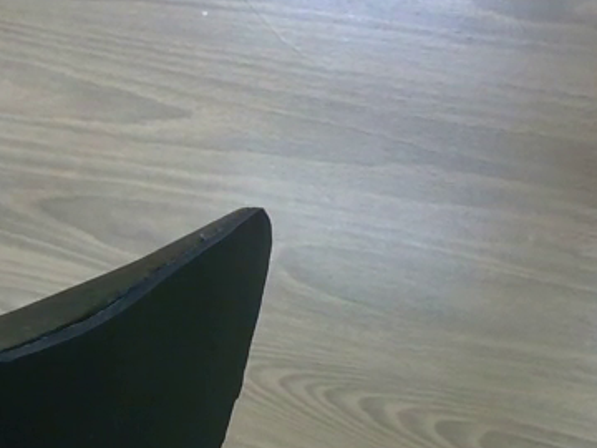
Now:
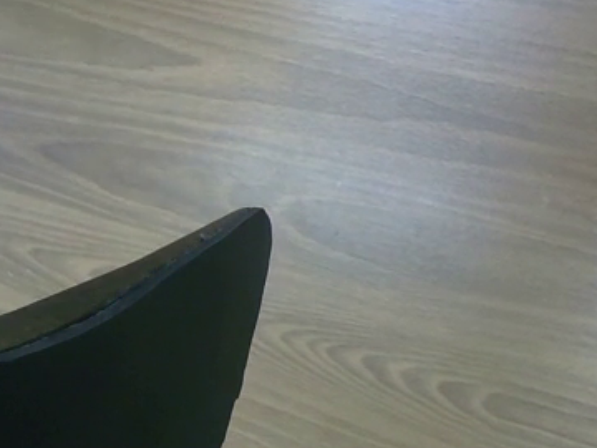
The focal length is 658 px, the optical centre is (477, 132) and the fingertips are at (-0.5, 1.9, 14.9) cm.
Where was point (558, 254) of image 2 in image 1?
[546, 291]
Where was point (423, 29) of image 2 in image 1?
[406, 75]
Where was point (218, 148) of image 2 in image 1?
[210, 198]
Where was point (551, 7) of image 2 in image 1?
[527, 50]
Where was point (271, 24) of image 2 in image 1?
[258, 75]
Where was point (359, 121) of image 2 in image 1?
[347, 168]
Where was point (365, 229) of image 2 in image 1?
[357, 273]
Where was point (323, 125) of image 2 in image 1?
[312, 172]
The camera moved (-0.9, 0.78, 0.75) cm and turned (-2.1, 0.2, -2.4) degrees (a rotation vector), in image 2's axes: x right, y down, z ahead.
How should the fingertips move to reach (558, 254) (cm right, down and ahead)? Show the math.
Same point in image 1: (546, 291)
Lens distortion: small
Corrected for the turn = (546, 291) rotated by (2.1, -0.2, 2.4) degrees = (537, 268)
Parallax in x = 537 - 558 = -21 px
Pixels from centre = 537 - 477 = 60 px
Depth = (focal length × move right - pixels from centre × move ahead) / parallax = (658 × (-0.9) - 60 × 0.75) / (-21) = (-592.2 - 45) / (-21) = -637.2 / (-21) = 30.3 cm
Right of the camera = (x - centre x) × depth / focal length = (558 - 477) × 30.3 / 658 = 3.7 cm
Down from the camera = (y - centre y) × depth / focal length = (254 - 132) × 30.3 / 658 = 5.6 cm
Offset = (right, down, depth) - fingertips = (3.7, 5.6, 30.3) - (-0.5, 1.9, 14.9) = (4.2, 3.7, 15.4) cm
Between the fingers? no
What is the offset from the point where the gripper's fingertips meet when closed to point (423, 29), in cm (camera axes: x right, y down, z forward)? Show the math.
Same point in image 1: (406, 75)
Lens distortion: small
Corrected for the turn = (406, 75) rotated by (2.1, -0.2, 2.4) degrees = (406, 48)
Parallax in y = 48 - 29 = 19 px
Pixels from centre = 48 - 132 = -84 px
Depth = (focal length × move down - pixels from centre × move ahead) / parallax = (658 × 0.78 - (-84) × 0.75) / 19 = (513.24 - (-63)) / 19 = 576.24 / 19 = 30.3 cm
Right of the camera = (x - centre x) × depth / focal length = (423 - 477) × 30.3 / 658 = -2.5 cm
Down from the camera = (y - centre y) × depth / focal length = (29 - 132) × 30.3 / 658 = -4.7 cm
Offset = (right, down, depth) - fingertips = (-2.5, -4.7, 30.3) - (-0.5, 1.9, 14.9) = (-2.0, -6.6, 15.4) cm
Between the fingers? no
